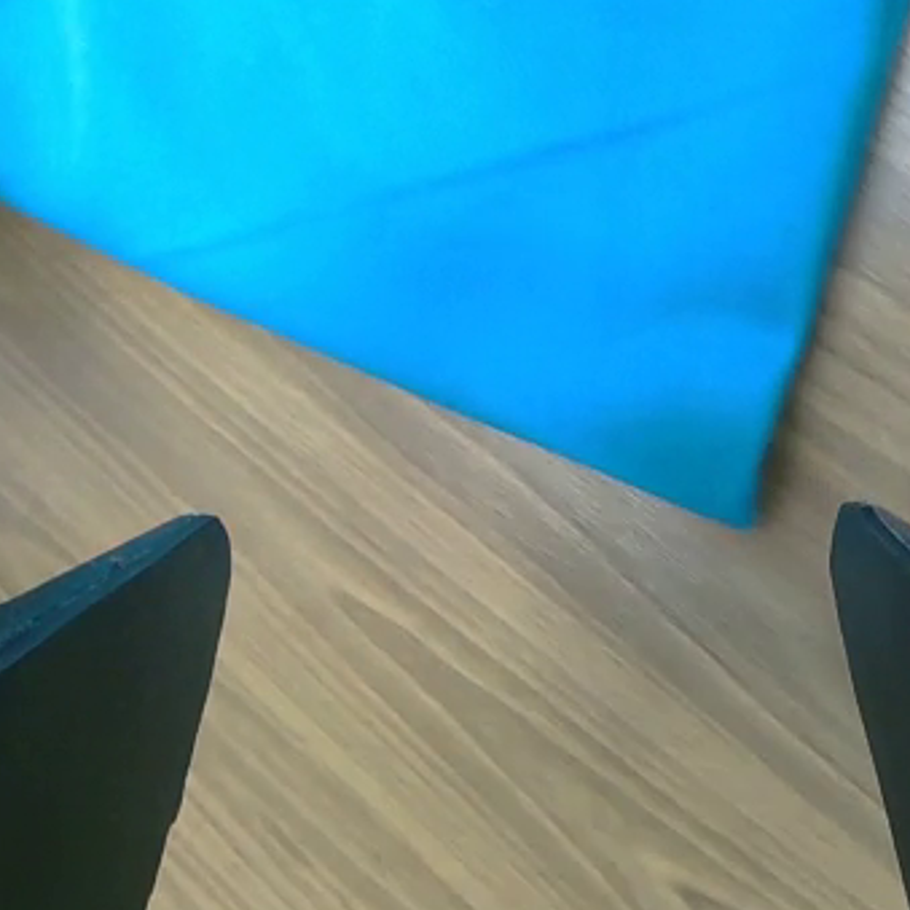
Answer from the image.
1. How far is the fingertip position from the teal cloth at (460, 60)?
9.4 centimetres
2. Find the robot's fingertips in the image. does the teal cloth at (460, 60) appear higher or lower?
higher
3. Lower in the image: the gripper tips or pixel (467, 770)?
pixel (467, 770)
